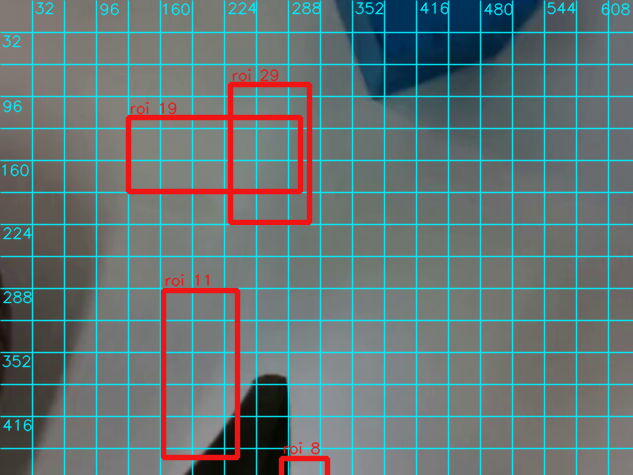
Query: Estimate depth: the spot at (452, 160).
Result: 22.0 centimeters
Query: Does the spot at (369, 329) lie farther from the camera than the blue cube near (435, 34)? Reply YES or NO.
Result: YES
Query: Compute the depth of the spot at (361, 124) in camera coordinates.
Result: 22.0 centimeters
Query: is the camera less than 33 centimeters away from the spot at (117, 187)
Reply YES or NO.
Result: YES
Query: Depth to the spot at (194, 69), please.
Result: 22.0 centimeters
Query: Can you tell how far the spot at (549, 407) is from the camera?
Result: 22.1 centimeters
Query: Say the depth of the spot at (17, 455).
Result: 22.1 centimeters
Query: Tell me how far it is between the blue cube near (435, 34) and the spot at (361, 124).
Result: 5.3 centimeters
